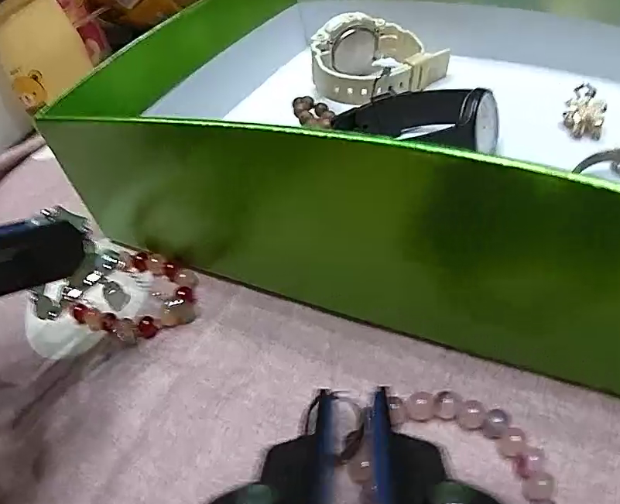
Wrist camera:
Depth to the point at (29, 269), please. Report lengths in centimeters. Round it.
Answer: Roughly 12 centimeters
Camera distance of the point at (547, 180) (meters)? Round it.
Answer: Roughly 0.08 meters
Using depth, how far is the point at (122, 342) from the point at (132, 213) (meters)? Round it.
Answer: Roughly 0.05 meters
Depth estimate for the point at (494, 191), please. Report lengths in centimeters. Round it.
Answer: Roughly 9 centimeters
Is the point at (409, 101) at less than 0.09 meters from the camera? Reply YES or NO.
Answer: NO
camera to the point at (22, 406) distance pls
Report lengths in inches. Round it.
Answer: Roughly 6 inches
